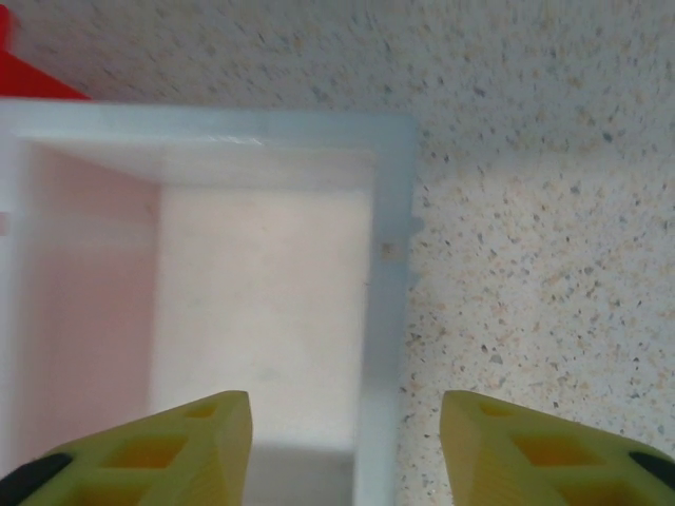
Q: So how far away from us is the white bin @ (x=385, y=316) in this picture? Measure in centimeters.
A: 10.8 centimeters.
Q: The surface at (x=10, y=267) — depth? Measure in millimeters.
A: 125 millimeters.
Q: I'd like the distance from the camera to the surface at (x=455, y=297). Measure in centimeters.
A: 18.1 centimeters.
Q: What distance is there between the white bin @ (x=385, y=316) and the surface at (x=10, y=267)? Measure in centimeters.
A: 11.5 centimeters.
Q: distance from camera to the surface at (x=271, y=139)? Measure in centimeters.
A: 11.0 centimeters.
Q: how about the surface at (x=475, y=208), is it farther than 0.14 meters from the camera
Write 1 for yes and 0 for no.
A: 1
